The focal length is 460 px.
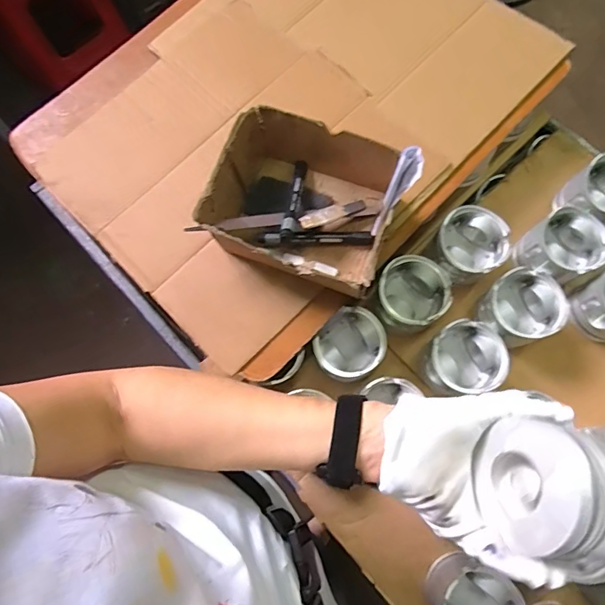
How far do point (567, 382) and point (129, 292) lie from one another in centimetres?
67.0

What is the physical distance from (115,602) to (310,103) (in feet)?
2.041

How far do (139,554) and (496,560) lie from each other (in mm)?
240

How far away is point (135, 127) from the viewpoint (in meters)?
0.670

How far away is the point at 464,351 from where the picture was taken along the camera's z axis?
618 millimetres

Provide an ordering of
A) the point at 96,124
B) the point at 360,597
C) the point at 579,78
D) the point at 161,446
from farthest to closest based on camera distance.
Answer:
the point at 579,78
the point at 360,597
the point at 96,124
the point at 161,446

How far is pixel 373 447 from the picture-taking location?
1.125 feet

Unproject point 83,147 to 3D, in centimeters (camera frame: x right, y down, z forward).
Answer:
(-31.5, -22.4, 65.5)

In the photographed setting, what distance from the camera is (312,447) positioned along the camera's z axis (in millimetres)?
342

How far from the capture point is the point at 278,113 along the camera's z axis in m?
0.548

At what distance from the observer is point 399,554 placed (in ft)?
1.943

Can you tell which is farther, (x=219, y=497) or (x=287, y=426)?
(x=219, y=497)

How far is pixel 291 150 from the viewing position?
1.966 feet

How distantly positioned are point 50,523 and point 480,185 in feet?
2.303

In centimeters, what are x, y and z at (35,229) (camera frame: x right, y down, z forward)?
(-90.3, -24.6, 153.9)

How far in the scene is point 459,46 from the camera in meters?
0.672

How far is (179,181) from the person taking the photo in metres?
0.631

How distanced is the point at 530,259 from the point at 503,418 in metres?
0.371

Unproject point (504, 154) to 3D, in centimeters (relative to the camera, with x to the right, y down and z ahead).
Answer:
(32.1, -23.5, 72.2)

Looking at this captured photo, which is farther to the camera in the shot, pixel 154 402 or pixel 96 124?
pixel 96 124

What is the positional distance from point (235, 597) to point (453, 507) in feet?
0.556

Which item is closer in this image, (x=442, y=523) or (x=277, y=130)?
(x=442, y=523)

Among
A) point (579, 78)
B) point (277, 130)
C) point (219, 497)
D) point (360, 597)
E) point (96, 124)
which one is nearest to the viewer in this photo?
point (219, 497)
